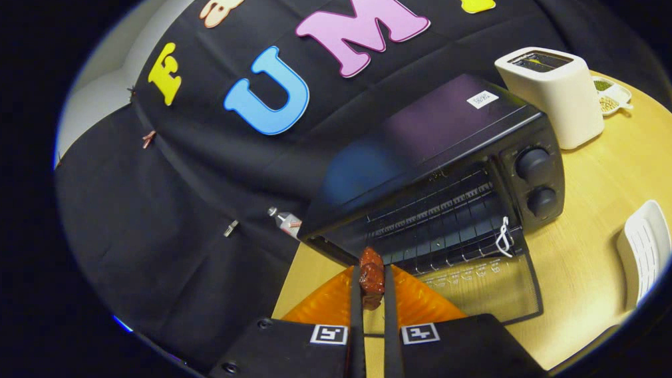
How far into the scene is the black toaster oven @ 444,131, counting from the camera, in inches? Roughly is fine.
8 inches
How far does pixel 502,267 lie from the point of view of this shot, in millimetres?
211 millimetres
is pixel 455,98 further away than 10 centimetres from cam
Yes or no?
Yes
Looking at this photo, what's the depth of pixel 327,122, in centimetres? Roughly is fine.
72 centimetres
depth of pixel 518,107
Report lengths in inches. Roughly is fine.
5 inches
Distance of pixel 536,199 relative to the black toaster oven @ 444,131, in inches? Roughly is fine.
5 inches
